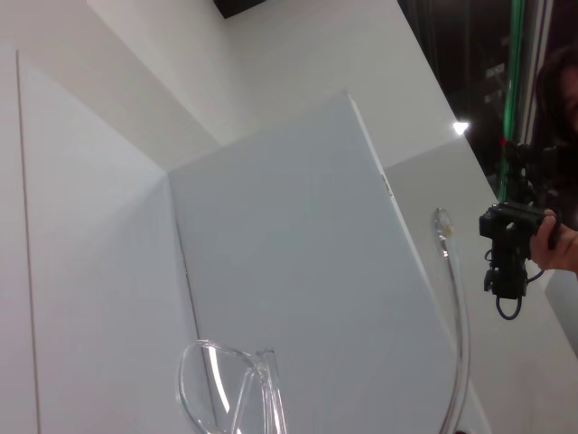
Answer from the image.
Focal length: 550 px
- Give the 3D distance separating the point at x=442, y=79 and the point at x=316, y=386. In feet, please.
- 17.8 ft
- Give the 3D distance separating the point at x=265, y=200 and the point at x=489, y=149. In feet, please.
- 17.9 ft
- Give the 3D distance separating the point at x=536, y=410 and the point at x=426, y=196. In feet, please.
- 2.8 ft
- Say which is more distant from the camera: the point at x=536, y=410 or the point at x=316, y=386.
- the point at x=536, y=410
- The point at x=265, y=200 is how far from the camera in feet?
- 3.3 ft
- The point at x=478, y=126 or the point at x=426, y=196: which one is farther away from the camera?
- the point at x=478, y=126
